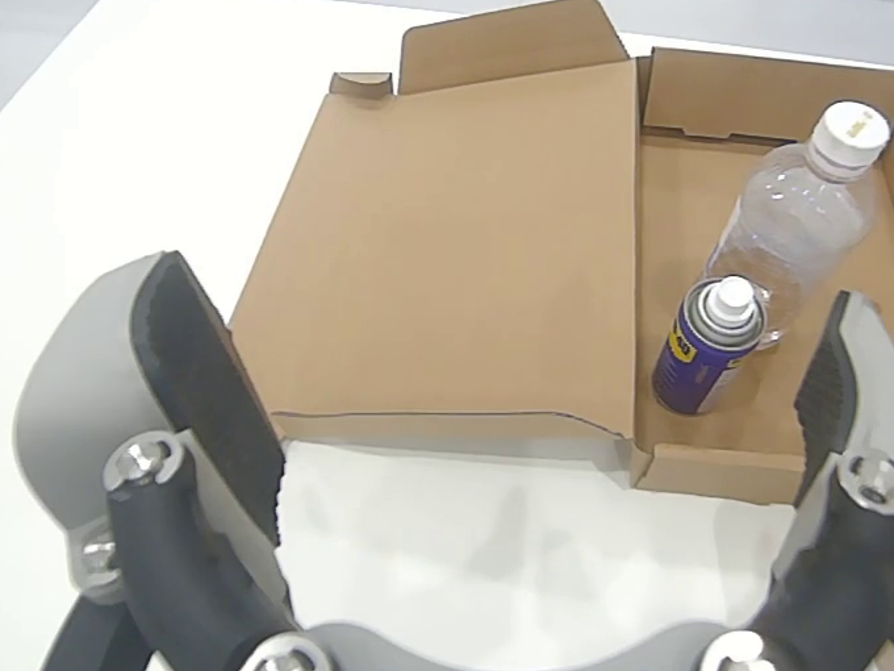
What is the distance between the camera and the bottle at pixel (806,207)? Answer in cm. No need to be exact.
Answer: approximately 31 cm
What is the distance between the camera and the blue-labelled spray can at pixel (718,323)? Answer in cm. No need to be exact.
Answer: approximately 32 cm
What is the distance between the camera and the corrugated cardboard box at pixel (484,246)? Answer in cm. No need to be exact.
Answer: approximately 42 cm
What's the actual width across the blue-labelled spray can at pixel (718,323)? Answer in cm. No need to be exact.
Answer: approximately 4 cm
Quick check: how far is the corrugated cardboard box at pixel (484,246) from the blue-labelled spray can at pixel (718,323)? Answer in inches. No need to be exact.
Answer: approximately 7 in
